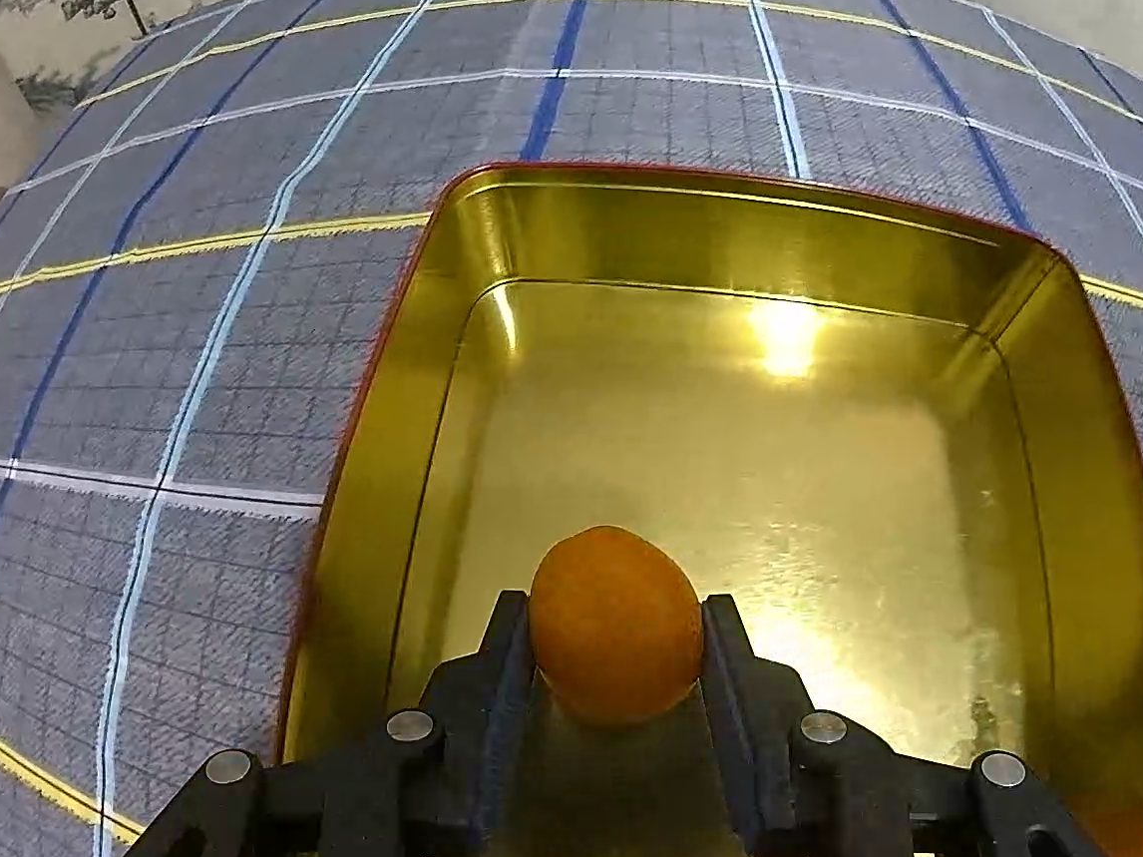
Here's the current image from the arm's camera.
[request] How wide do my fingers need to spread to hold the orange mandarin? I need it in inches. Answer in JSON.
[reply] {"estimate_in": 1.2}
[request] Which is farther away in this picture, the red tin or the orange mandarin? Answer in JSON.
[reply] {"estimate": "red tin"}
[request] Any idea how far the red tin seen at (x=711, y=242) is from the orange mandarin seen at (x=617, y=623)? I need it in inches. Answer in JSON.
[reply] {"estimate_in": 4.3}
